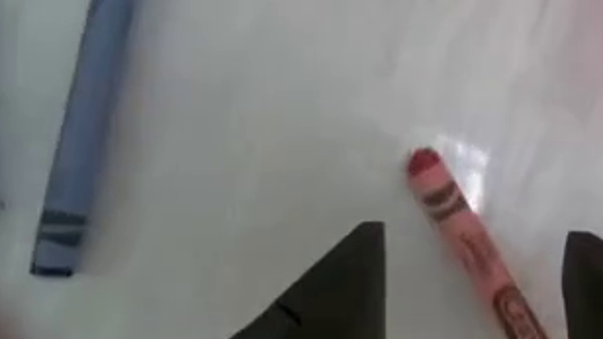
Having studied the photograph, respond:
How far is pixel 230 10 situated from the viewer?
14.7 centimetres

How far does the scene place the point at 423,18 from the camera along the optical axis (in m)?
0.146

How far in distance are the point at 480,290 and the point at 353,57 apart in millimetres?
61

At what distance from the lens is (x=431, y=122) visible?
14.4 cm

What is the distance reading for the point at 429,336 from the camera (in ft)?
0.462

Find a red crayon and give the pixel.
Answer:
(441, 196)

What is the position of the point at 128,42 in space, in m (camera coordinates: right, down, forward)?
(-0.037, -0.028, 0.148)

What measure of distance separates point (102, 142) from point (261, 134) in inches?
1.30

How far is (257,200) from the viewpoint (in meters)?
0.144

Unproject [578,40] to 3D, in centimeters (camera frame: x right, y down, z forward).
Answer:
(6.8, -3.2, 14.5)

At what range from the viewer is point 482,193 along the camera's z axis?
144 millimetres

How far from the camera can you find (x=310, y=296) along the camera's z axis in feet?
0.258

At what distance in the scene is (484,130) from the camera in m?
0.145

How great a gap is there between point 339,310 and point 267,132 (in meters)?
0.076

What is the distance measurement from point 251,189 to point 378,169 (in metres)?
0.029
